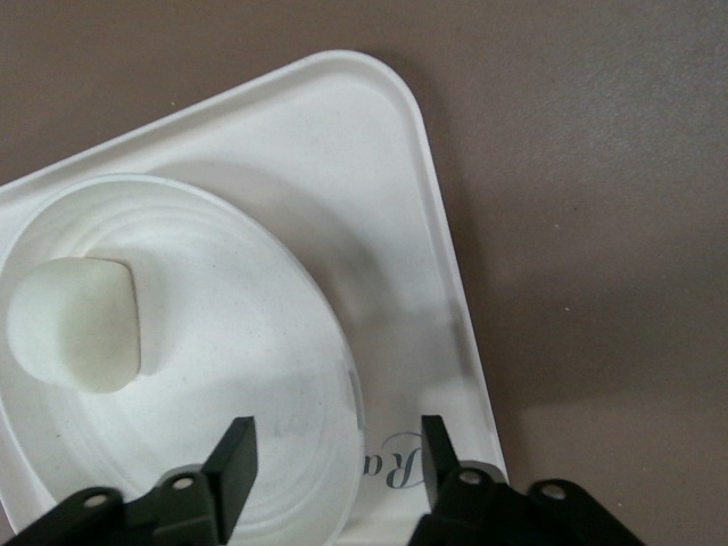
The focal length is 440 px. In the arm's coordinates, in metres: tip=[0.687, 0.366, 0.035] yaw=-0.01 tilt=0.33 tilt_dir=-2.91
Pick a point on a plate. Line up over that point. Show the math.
Plate: pixel (241, 334)
Going straight down, the gripper lands at: (360, 402)
Offset right in the picture ≈ -0.061 m
Offset up in the picture ≈ 0.023 m
Picture right, in the arm's axes = (cos(yaw), sin(yaw)) = (cos(-0.01), sin(-0.01)) = (1.000, -0.010)
Picture up, in the arm's axes = (-sin(yaw), cos(yaw)) = (0.010, 1.000)
Move = offset right × picture right + offset up × picture up = -0.061 × (1.000, -0.010) + 0.023 × (0.010, 1.000) = (-0.061, 0.024) m
New position = tip + move = (0.687, 0.366) + (-0.061, 0.024) = (0.626, 0.390) m
Length of the move = √((-0.061)² + 0.024²) = 0.066 m
Lined up to begin with (within 0.02 m)? 0.066 ≥ 0.02, so no
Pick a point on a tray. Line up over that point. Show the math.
Tray: pixel (314, 147)
Going straight down, the gripper lands at: (360, 402)
Offset right in the picture ≈ -0.021 m
Offset up in the picture ≈ 0.108 m
Picture right, in the arm's axes = (cos(yaw), sin(yaw)) = (cos(-0.01), sin(-0.01)) = (1.000, -0.010)
Picture up, in the arm's axes = (-sin(yaw), cos(yaw)) = (0.010, 1.000)
Move = offset right × picture right + offset up × picture up = -0.021 × (1.000, -0.010) + 0.108 × (0.010, 1.000) = (-0.020, 0.108) m
New position = tip + move = (0.687, 0.366) + (-0.020, 0.108) = (0.667, 0.474) m
Length of the move = √((-0.020)² + 0.108²) = 0.110 m
Lined up to begin with (within 0.02 m)? 0.110 ≥ 0.02, so no
